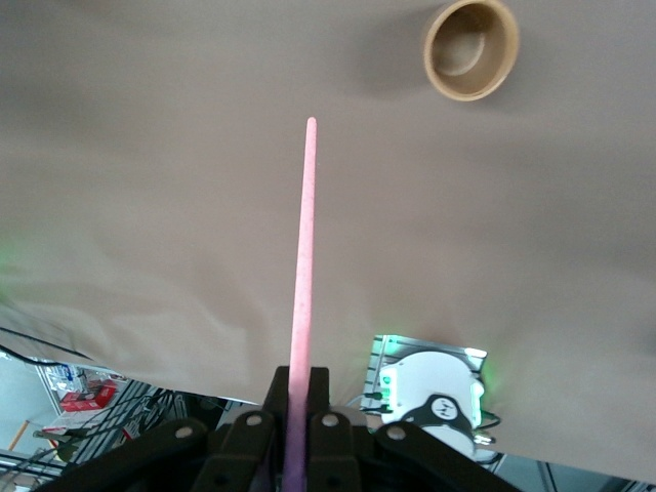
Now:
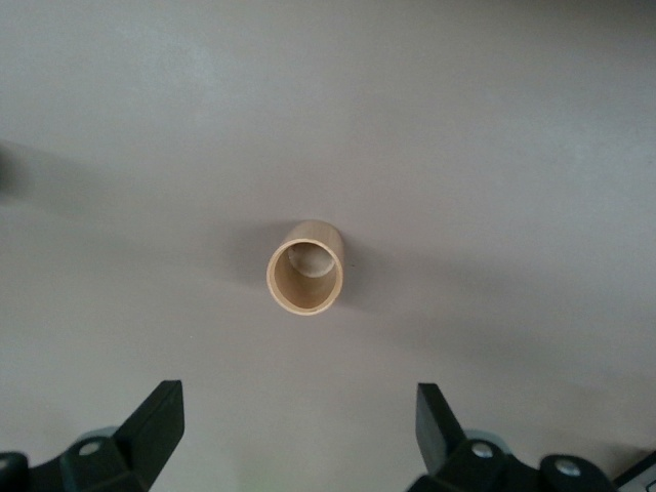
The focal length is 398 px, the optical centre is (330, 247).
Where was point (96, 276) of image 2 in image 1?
[216, 111]
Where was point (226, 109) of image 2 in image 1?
out of view
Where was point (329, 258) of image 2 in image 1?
[478, 47]
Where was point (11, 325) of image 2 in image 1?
[147, 174]
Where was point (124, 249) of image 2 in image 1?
[240, 75]
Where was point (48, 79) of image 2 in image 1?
out of view
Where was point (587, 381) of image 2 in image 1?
out of view
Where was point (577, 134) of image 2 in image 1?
out of view
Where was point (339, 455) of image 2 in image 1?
[477, 275]
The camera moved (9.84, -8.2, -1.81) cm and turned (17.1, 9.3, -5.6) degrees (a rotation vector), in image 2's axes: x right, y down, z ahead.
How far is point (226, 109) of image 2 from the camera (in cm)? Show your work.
In image 1: out of view, so can't triangulate
Estimated depth ≈ 49.2 cm
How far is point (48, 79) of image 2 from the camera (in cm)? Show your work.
In image 1: out of view, so can't triangulate
Estimated depth ≈ 49.1 cm
